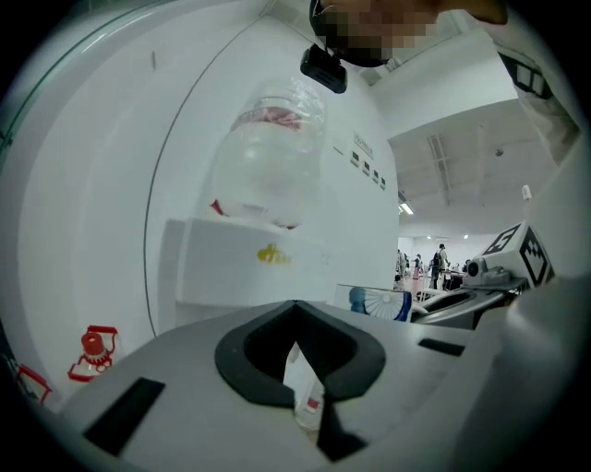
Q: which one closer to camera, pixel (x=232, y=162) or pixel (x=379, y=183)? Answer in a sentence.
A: Between pixel (x=232, y=162) and pixel (x=379, y=183), the one closer to the camera is pixel (x=232, y=162).
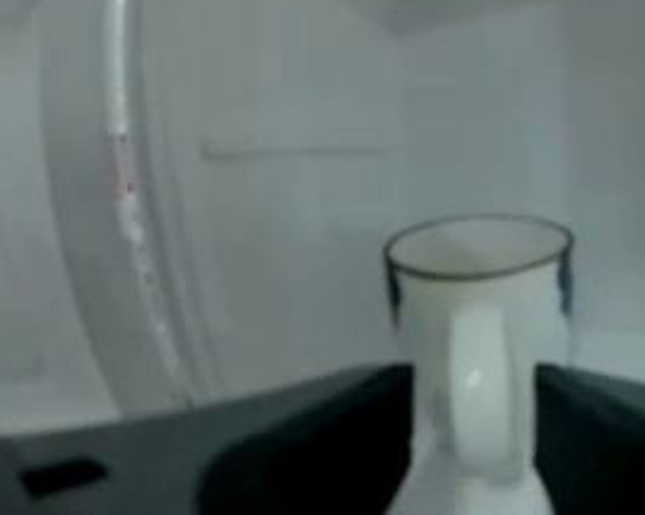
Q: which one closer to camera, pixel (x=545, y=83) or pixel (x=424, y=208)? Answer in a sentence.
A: Between pixel (x=545, y=83) and pixel (x=424, y=208), the one closer to the camera is pixel (x=545, y=83).
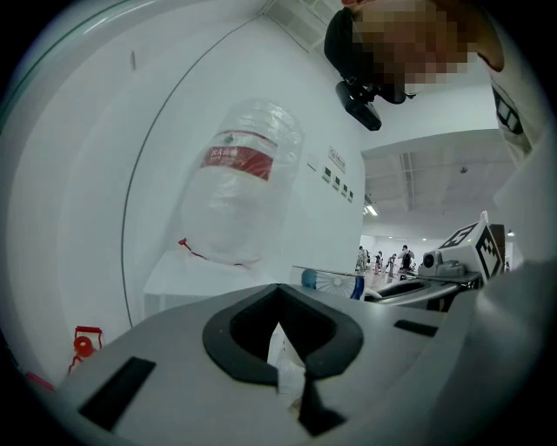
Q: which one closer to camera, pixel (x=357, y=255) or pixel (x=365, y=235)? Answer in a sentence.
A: Between pixel (x=357, y=255) and pixel (x=365, y=235), the one closer to the camera is pixel (x=357, y=255).
